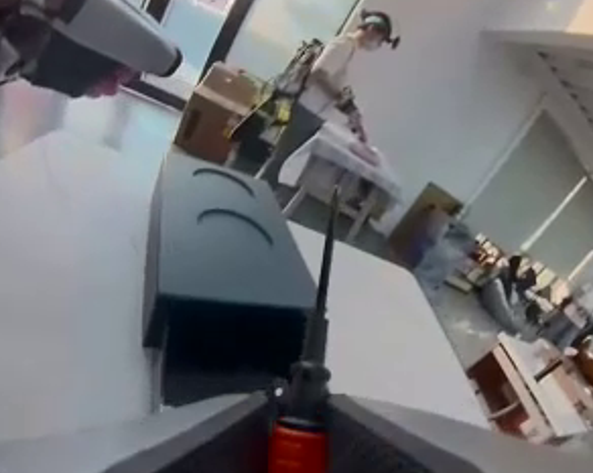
Weighing the point at (482, 155) against the point at (269, 268) for camera distance, the nearer is the point at (269, 268).
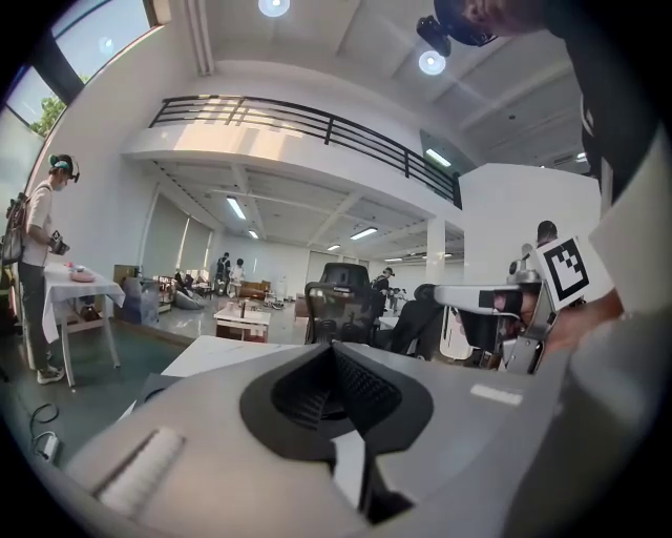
Weighing the point at (326, 201) against the point at (271, 230) for camera distance, the nearer is the point at (326, 201).
